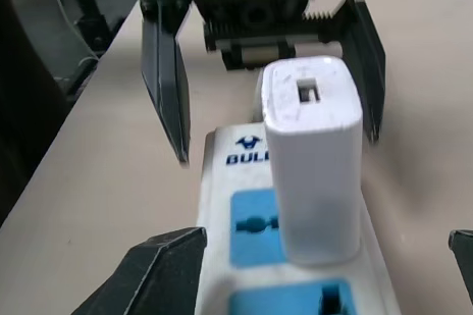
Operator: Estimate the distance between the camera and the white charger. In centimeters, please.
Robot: 9.4 centimeters.
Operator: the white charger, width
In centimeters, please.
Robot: 2.1 centimeters.
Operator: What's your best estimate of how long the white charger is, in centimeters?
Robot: 5.7 centimeters.
